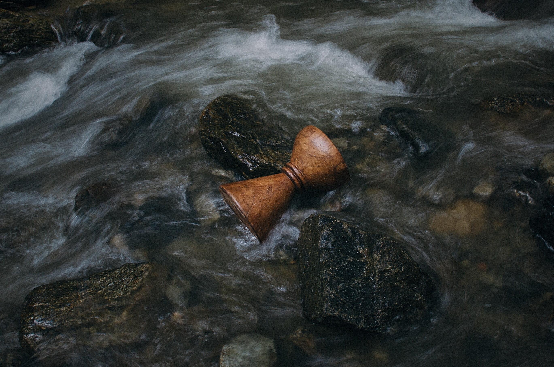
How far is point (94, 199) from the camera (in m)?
3.307
